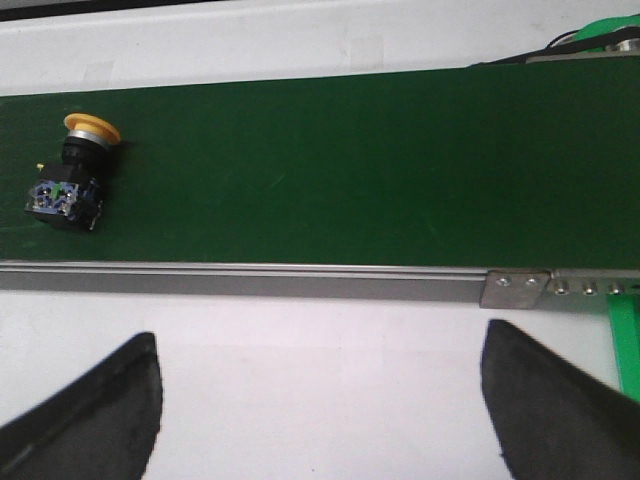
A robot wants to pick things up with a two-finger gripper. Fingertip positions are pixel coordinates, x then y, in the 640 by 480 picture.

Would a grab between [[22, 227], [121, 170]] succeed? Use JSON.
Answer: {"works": true}

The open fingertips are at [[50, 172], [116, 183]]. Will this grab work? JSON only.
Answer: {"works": true}

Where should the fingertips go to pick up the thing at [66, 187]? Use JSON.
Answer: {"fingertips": [[39, 228], [123, 130]]}

